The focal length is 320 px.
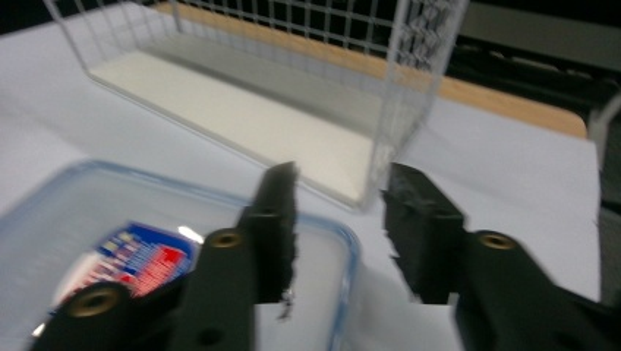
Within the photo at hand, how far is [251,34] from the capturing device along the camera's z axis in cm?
50.1

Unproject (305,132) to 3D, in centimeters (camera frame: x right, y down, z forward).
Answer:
(-0.4, -4.4, 31.7)

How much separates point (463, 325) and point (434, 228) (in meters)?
0.02

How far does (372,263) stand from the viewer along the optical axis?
231 millimetres

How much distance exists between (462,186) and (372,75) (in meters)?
0.20

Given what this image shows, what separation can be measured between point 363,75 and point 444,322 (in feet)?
1.00

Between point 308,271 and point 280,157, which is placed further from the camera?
point 280,157

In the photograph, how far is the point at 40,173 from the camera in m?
0.29

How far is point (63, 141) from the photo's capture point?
1.060 ft

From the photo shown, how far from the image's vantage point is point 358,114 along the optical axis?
34.0 centimetres

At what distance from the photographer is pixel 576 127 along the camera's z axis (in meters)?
0.38

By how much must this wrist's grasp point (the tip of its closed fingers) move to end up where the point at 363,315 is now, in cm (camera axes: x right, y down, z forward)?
(2.6, 8.1, 9.2)

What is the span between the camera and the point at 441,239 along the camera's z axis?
7.3 centimetres

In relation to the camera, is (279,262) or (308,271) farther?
(308,271)

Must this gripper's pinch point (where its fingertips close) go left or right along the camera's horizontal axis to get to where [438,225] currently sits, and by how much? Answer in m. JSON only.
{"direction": "right", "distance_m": 0.020}

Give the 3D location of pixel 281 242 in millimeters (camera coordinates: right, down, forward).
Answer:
(-7, 16, 77)

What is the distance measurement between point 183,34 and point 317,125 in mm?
310

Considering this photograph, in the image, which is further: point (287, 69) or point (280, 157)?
point (287, 69)

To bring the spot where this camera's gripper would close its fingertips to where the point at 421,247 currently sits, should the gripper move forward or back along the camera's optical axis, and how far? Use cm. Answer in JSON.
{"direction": "back", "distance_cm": 3.6}

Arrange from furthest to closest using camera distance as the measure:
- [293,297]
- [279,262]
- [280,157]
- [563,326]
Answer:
[280,157] > [293,297] > [279,262] > [563,326]

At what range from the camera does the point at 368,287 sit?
0.715 ft

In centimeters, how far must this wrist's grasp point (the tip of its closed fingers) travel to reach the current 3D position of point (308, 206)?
15.7

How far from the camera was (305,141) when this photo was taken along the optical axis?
12.09 inches

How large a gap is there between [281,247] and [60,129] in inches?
14.71

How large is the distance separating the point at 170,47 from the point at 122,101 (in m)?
0.12

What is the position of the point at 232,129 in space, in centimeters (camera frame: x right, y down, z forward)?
(-7.8, -4.7, 32.1)

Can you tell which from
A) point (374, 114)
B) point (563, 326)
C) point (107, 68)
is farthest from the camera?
point (107, 68)
